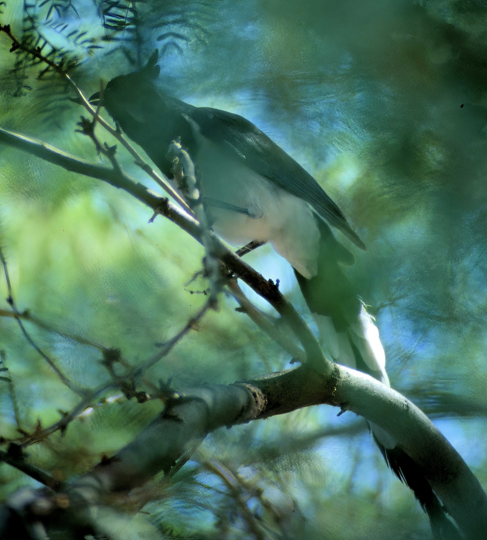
The straight-line distance between pixel (458,60) and the black-throated magpie-jay at (272,218) is 20.8 cm.
The Euclidean distance from pixel (342,119) to pixel (147,27) measures 17.6 cm.
The black-throated magpie-jay at (272,218) has a depth from the camera of 75.3 cm.
The estimated depth of pixel (147,27) from the camera is 66.6 cm.
Pixel (342,119) has a depth from the camera of 68.9 cm.
The estimated depth of pixel (290,264) from the camera is 76.5 cm.
In this image, the depth of pixel (458,60) is roughly 68.4 cm.
